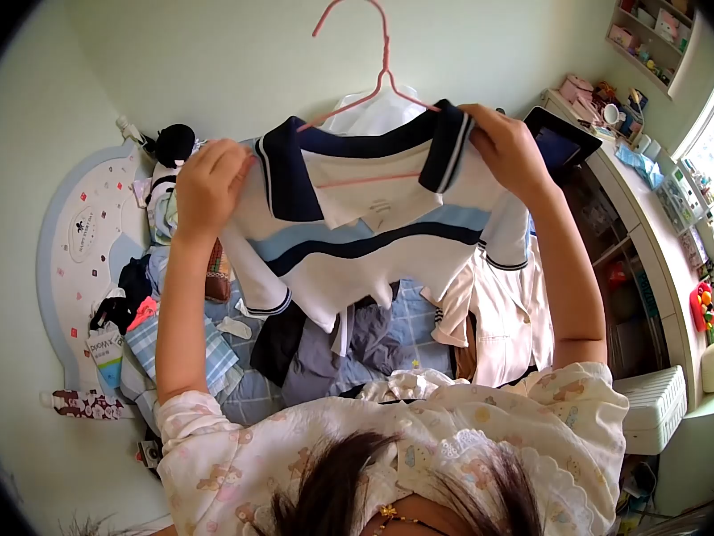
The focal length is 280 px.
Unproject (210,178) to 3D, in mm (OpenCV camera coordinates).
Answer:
(-145, -88, 233)

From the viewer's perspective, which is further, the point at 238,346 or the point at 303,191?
the point at 238,346

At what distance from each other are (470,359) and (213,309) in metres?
1.074

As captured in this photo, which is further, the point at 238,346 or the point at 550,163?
the point at 550,163

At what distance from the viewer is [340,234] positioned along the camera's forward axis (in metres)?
0.407

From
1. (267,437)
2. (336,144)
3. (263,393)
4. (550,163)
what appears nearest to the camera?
(267,437)

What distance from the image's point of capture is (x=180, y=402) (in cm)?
24.8

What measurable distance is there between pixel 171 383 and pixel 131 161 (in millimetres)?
1642

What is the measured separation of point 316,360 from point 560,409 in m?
0.818

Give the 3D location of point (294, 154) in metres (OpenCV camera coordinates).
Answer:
(-0.061, -0.110, 0.247)

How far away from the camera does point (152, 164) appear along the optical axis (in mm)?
1231

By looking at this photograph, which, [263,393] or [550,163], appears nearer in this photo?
[263,393]

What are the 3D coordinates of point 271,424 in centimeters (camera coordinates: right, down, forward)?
(-10.2, 18.5, 27.6)

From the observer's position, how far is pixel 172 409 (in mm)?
241

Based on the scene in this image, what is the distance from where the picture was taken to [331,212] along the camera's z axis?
305 millimetres

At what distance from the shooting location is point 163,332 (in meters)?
0.269

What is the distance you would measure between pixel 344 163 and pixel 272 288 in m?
0.254

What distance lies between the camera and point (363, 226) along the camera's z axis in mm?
393

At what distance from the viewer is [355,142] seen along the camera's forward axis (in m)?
0.324

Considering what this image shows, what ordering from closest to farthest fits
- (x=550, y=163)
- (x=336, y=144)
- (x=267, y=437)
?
(x=267, y=437) → (x=336, y=144) → (x=550, y=163)

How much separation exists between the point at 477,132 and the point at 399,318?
0.837 m

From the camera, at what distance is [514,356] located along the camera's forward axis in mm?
865

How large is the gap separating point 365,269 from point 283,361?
448 millimetres
